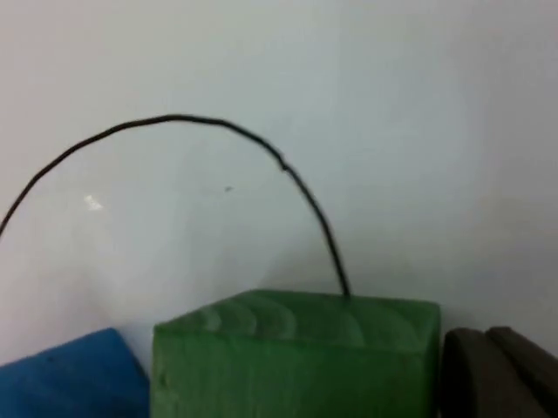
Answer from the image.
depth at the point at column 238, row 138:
0.145 m.
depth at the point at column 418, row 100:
0.130 m.
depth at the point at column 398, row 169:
0.131 m.
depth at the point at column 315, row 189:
0.138 m.
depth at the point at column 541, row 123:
0.121 m.
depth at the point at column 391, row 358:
0.089 m.
